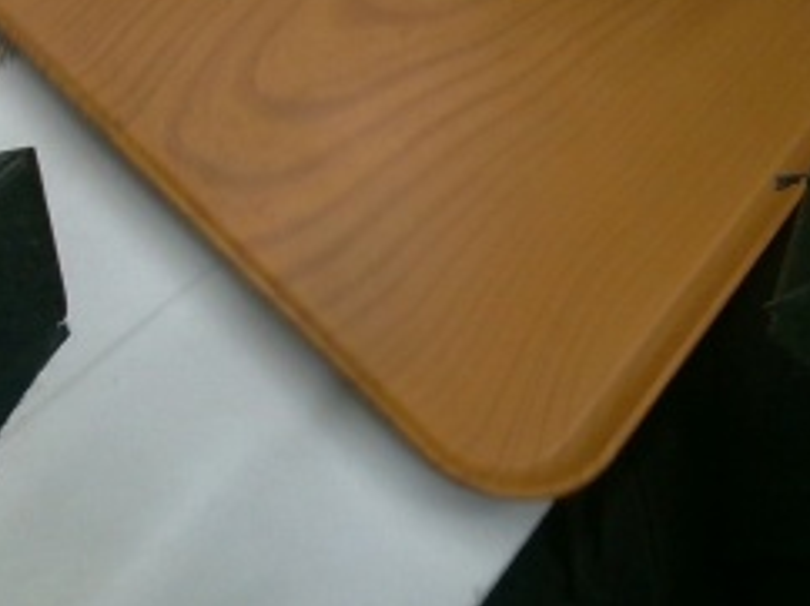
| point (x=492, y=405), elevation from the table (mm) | 0 |
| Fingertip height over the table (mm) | 94 |
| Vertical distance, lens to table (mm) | 184 |
